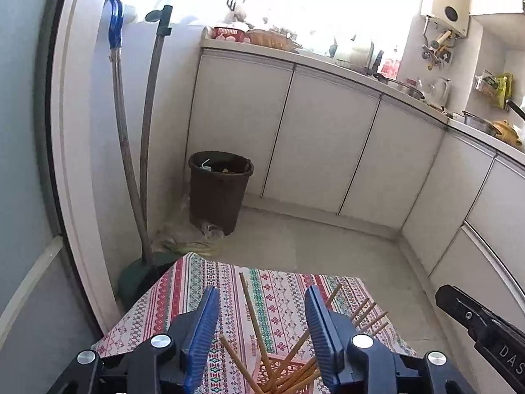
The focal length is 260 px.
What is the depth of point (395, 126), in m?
1.006
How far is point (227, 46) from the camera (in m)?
0.850
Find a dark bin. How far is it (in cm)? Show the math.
Pixel: (216, 192)
Endpoints: (190, 184), (242, 197)
Apparent size = √((242 − 190)² + (197 − 184)²) = 54 px
Actual size ≈ 21.2 cm
Depth = focal length × actual size ÷ apparent size = 260 × 21.2 ÷ 54 = 102.1 cm
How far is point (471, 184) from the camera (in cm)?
79.6
